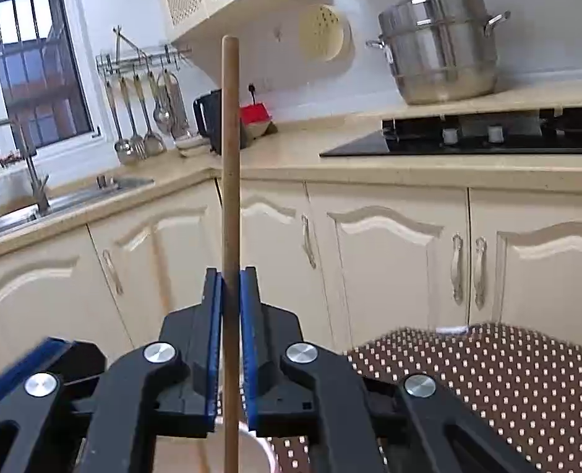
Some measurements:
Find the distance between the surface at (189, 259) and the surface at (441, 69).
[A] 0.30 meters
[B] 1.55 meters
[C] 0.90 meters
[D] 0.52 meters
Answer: [C]
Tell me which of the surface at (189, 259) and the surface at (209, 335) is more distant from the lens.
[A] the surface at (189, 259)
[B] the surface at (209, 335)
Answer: [A]
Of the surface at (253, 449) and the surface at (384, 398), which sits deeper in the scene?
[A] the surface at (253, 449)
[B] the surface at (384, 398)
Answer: [A]
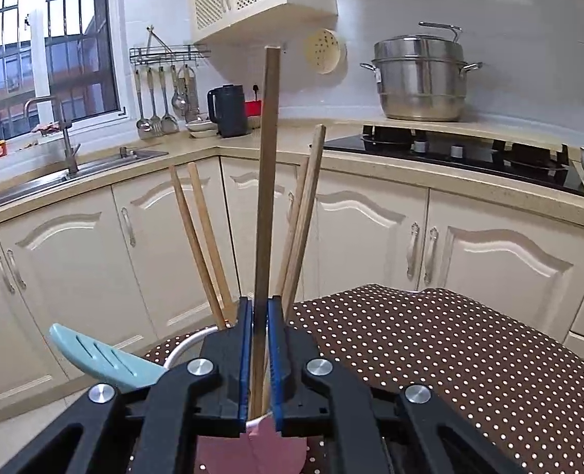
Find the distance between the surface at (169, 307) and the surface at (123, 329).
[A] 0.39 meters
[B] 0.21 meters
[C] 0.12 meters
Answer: [B]
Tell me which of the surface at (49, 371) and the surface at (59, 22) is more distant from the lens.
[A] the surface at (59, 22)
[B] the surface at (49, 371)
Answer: [A]
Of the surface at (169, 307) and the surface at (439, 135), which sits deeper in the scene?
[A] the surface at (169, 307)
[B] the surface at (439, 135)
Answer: [A]
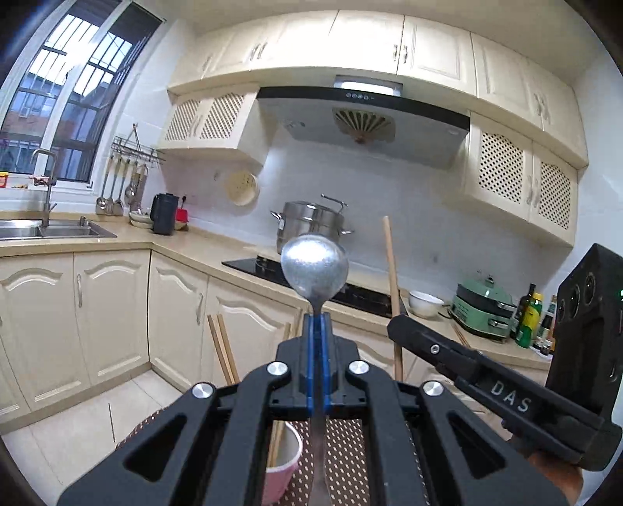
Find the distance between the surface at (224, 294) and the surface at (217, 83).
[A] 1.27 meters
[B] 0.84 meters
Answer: [A]
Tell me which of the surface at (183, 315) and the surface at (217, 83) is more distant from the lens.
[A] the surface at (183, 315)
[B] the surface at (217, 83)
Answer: [B]
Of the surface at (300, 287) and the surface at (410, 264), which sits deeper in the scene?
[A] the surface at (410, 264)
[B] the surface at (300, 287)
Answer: [A]
